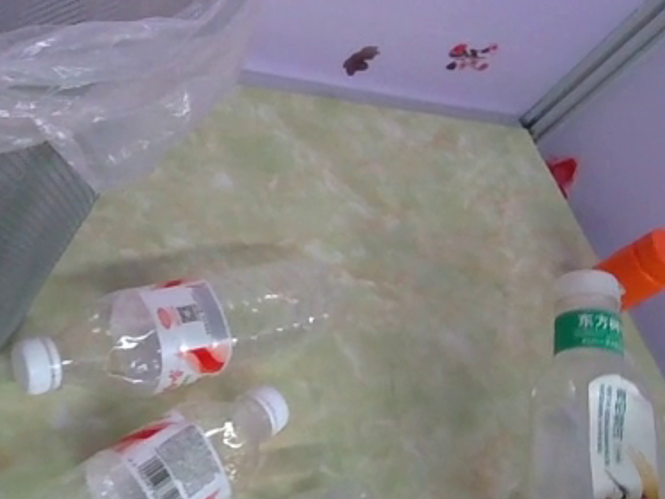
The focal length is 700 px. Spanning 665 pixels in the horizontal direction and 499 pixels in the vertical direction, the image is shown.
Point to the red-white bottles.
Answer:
[136,496]

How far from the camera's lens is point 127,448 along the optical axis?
351 millimetres

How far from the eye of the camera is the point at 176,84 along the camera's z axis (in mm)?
186

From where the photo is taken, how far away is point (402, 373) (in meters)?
0.568

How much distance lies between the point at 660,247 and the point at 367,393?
32.2cm

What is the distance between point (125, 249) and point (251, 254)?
0.104 metres

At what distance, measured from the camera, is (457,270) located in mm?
680

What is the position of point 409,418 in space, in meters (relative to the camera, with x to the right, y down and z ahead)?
(0.058, 0.130, 0.546)

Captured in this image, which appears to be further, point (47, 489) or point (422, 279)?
point (422, 279)

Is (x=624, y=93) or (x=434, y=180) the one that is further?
(x=624, y=93)

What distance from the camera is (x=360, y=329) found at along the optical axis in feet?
1.868

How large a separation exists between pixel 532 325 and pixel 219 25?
1.848 ft

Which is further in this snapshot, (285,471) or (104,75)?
(285,471)

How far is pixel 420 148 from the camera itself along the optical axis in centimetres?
76.0

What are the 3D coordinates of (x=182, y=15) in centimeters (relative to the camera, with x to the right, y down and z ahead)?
(-4.1, -6.5, 19.1)

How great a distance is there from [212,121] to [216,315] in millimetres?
242

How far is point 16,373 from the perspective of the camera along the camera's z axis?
1.225ft

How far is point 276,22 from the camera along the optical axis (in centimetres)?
66.1
